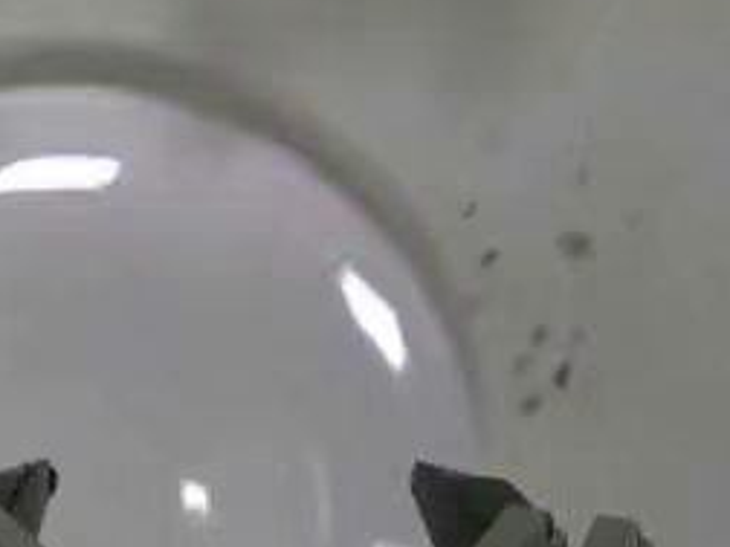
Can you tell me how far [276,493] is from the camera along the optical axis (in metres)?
0.377

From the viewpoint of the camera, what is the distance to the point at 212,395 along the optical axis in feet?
1.201

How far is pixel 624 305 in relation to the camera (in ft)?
1.434

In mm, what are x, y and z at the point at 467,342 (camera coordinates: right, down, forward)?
(40, 29, 411)

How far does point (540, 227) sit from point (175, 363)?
6.58 inches

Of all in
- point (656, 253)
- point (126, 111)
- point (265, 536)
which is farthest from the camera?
point (656, 253)

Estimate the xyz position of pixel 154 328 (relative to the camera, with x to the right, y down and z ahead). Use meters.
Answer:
(-0.081, 0.021, 0.356)

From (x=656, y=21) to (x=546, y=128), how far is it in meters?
0.072

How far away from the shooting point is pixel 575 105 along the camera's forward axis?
42.8 cm

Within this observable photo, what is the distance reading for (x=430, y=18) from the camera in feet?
1.326

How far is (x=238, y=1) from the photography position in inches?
14.74

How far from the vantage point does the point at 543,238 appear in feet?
1.387

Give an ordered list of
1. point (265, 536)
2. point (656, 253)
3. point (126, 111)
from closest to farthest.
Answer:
point (126, 111) < point (265, 536) < point (656, 253)

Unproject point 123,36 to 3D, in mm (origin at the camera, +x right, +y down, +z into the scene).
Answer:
(-94, -92, 358)

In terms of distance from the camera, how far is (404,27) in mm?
400

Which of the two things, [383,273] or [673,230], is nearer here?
[383,273]

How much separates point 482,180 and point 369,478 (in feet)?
0.434

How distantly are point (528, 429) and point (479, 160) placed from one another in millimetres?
116

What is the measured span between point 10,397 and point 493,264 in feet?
0.674

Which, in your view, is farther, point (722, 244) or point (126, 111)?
point (722, 244)

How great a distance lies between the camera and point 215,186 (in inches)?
13.99

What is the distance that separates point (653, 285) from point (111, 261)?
0.780ft

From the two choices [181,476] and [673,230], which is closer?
[181,476]
